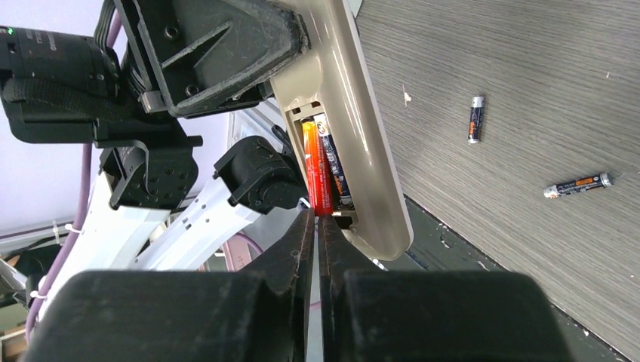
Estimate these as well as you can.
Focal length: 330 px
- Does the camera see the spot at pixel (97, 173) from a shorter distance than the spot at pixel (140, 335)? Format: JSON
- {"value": false}
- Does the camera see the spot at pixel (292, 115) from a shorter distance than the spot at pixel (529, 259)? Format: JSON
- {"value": true}
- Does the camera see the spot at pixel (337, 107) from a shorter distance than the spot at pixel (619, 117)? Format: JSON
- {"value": true}
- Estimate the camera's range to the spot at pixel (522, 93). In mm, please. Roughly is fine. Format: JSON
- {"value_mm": 263}
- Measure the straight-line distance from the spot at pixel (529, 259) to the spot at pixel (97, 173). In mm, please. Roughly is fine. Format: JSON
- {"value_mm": 395}
